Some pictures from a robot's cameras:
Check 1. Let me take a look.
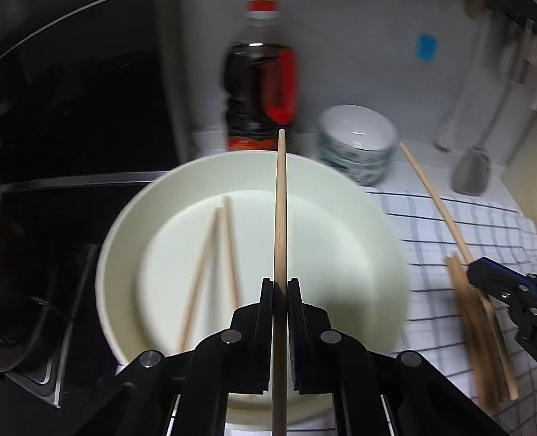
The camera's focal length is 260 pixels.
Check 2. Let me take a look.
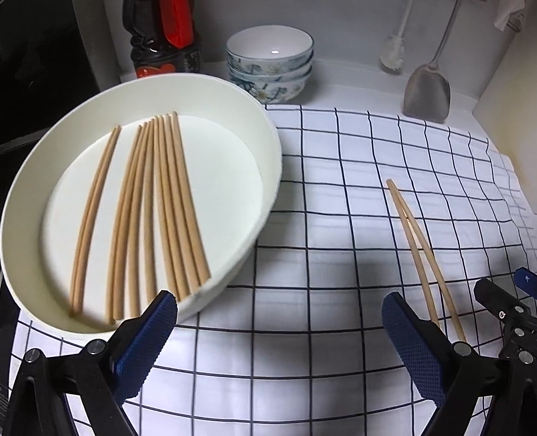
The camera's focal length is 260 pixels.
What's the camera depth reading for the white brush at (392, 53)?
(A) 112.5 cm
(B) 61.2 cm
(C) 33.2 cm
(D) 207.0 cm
(C)

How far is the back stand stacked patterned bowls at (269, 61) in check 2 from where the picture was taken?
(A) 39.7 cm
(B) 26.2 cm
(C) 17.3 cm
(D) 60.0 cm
(B)

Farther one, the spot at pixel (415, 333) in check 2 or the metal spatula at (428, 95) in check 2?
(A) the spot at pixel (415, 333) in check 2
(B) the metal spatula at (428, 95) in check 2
(B)

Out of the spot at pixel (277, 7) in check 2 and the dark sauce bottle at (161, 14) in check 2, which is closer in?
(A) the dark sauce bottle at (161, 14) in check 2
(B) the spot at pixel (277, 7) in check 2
(A)

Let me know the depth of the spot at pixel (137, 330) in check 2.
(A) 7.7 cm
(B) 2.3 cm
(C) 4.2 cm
(A)

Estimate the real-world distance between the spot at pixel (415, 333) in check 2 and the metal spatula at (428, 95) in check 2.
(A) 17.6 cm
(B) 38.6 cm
(B)

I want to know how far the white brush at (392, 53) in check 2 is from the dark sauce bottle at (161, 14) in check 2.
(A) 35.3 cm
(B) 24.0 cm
(A)

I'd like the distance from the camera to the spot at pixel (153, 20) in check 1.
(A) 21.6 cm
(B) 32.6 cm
(A)

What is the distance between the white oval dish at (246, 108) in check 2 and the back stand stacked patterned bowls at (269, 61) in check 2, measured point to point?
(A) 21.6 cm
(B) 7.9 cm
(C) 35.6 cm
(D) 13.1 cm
(B)

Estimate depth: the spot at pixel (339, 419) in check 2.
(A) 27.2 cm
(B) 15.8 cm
(B)

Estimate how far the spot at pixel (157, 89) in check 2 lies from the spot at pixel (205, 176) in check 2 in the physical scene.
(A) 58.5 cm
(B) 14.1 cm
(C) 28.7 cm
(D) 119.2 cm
(B)

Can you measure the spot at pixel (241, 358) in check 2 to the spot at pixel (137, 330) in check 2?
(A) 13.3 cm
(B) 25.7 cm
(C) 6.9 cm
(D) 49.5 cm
(A)

